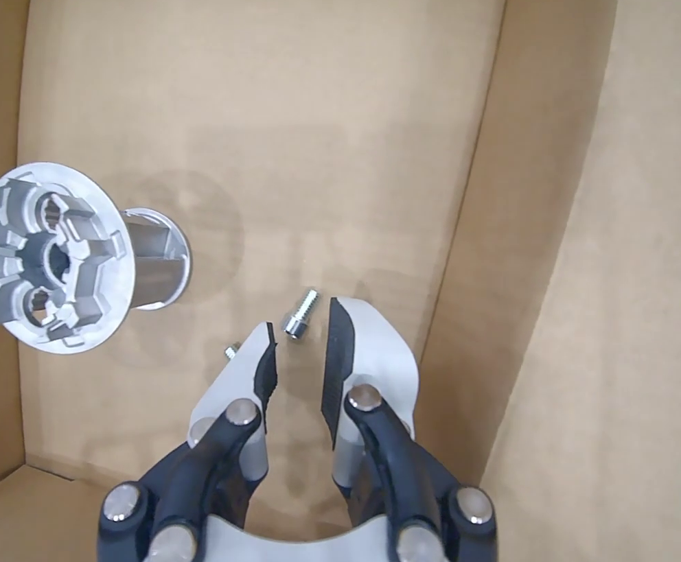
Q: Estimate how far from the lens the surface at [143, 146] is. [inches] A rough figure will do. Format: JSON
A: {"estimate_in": 5}
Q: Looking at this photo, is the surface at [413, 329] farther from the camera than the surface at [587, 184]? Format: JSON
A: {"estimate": true}
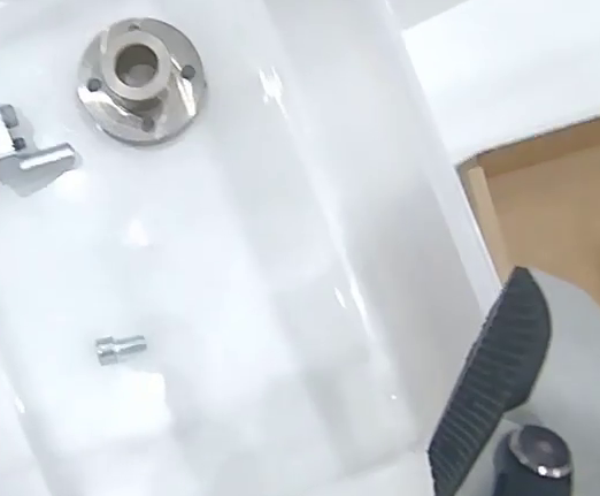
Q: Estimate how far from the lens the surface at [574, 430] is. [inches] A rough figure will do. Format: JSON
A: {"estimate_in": 3}
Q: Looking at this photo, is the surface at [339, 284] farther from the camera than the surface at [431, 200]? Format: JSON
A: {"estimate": true}
